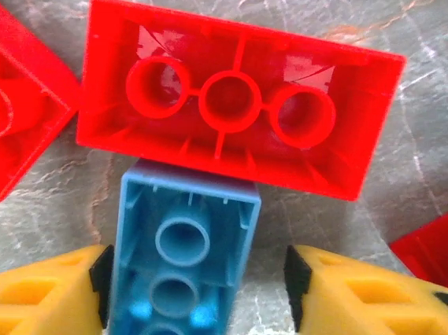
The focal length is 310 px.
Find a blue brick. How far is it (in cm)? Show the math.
Location: (188, 272)
Endpoints: (115, 246), (246, 258)
Apparent span = sqrt((246 - 115)^2 + (258 - 246)^2) = 132 px
Actual span ≈ 2.9 cm
Distance = focal length * actual span / apparent span = 310 * 2.9 / 132 = 6.8 cm
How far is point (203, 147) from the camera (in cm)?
7.9
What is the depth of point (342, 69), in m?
0.08
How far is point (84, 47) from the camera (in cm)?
8.6
